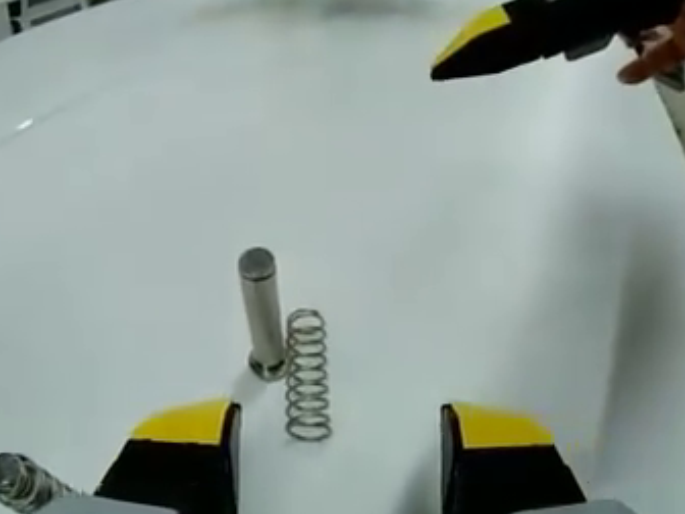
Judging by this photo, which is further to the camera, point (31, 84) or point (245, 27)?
point (245, 27)

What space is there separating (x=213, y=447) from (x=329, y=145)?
9.62 inches

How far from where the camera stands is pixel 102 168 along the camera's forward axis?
26.7cm

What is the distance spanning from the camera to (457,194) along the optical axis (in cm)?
25.9

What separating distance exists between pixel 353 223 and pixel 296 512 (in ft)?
0.504

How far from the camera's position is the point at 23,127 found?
318 mm

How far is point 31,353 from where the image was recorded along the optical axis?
0.514 ft

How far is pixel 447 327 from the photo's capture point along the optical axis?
0.185 meters

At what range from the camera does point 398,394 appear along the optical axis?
0.161 metres

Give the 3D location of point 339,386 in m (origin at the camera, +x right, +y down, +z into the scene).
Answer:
(-0.001, 0.050, 0.163)

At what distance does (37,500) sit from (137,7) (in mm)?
974

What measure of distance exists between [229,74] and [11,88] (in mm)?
314

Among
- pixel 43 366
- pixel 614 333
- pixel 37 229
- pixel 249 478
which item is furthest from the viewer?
pixel 37 229

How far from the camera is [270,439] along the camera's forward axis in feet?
0.475

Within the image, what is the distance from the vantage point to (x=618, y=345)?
0.175 m

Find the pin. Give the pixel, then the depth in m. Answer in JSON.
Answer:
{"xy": [259, 311], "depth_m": 0.139}

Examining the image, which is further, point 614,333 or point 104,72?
point 104,72

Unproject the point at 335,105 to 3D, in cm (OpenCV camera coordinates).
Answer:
(-0.6, -12.9, 35.1)
